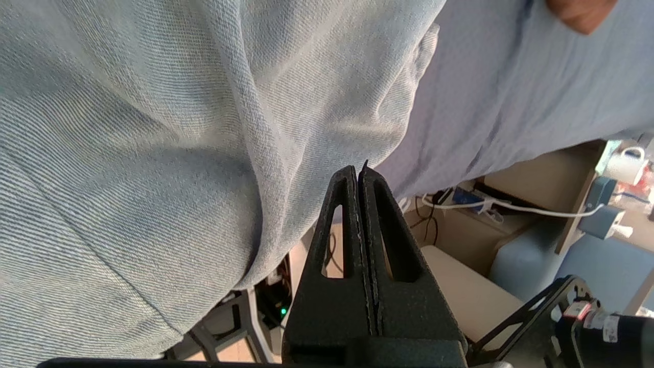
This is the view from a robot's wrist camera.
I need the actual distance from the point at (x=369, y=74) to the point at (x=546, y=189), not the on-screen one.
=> 117.9 centimeters
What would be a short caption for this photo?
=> Black gripper beside faded blue fabric
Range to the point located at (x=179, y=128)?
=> 11.9 centimeters
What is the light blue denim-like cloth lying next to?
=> It is next to a smoother grey-blue cloth.
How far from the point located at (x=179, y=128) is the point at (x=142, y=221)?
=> 3.6 centimeters
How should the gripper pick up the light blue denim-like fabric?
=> Pinch a raised fold gently.
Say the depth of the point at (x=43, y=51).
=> 9.0 centimeters
